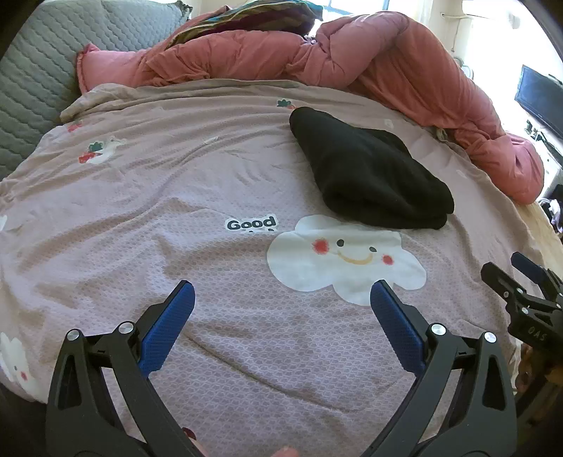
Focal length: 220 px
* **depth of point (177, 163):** 0.268 m
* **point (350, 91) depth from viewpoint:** 0.577 m
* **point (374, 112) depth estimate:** 0.516 m
